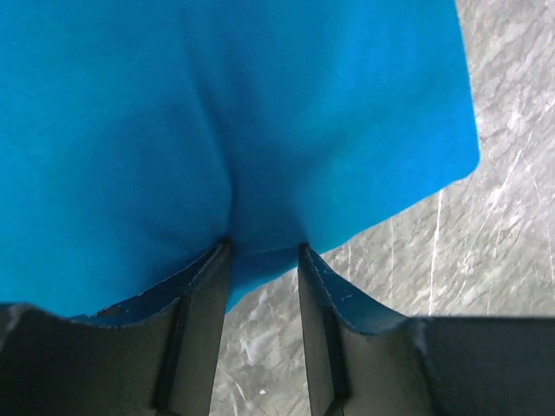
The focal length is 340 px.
Tell me how far into the scene the surface at column 359, row 258 sits, measured from the camera. (in centimetres)
Answer:
20.3 cm
Is the gap between the camera and the surface at column 445, row 152 smaller than 30 cm? Return a boolean.
Answer:
true
Distance of the surface at column 456, row 77 from the lens, in centimetres?
Answer:
14.6 cm
